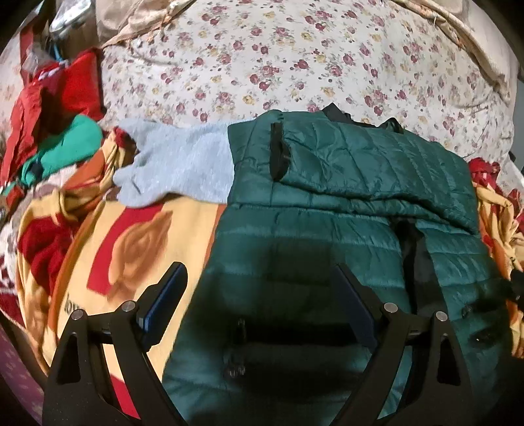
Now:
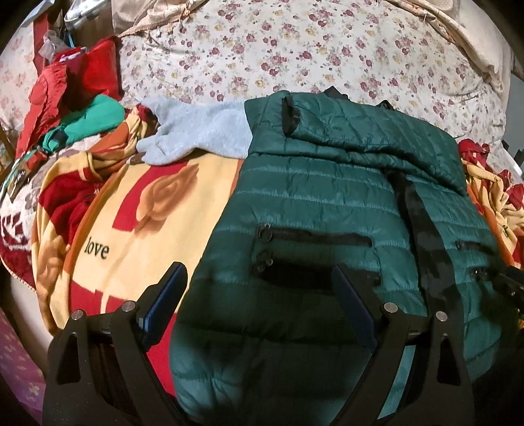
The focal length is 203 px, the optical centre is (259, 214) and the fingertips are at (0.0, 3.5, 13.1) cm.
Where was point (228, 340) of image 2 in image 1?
out of view
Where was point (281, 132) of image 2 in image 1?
[268, 175]
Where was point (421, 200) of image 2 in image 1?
[432, 259]
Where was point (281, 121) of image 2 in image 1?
[268, 157]
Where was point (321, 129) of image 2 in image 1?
[317, 172]
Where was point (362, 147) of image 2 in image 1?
[368, 195]
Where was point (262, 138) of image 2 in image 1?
[244, 183]
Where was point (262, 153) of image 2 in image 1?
[243, 204]
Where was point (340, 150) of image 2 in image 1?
[340, 199]
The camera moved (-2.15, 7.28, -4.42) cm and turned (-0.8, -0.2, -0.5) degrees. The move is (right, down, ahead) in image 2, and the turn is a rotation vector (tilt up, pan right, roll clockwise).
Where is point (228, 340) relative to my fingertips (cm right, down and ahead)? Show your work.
In image 1: out of view, so can't triangulate
Depth ≈ 12.5 cm
Right of the camera ≈ -2.2 cm
Down from the camera ≈ 9.0 cm
Offset = (right, down, depth) − fingertips = (-2.2, 9.0, 12.5) − (0.0, 3.5, 13.1) = (-2.2, 5.5, -0.6) cm
If I closed now, would that point be between the fingertips? no
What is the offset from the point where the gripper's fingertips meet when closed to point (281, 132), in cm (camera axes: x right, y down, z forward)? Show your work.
In image 1: (268, 175)
Lens distortion: too large to triangulate
Depth ≈ 29.2 cm
Right of the camera ≈ 3.4 cm
Down from the camera ≈ -12.6 cm
Offset = (right, down, depth) − fingertips = (3.4, -12.6, 29.2) − (0.0, 3.5, 13.1) = (3.4, -16.1, 16.1) cm
If I closed now, would that point be between the fingertips? no
